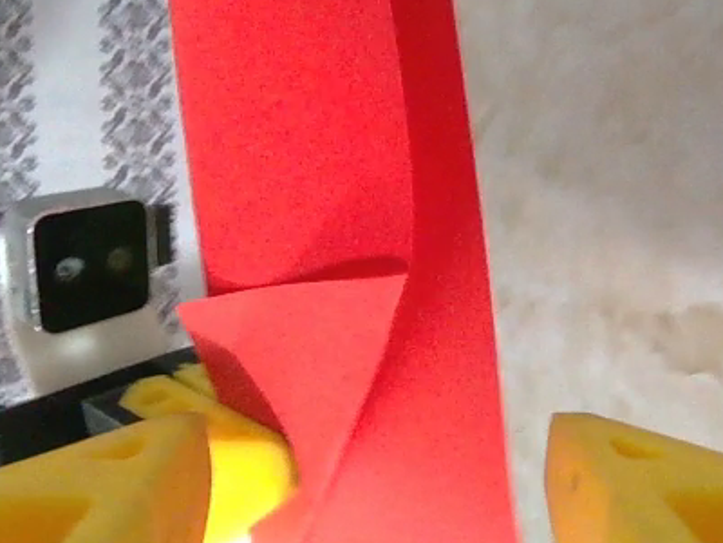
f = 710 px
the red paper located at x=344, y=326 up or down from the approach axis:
down
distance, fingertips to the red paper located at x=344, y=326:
7.6 cm
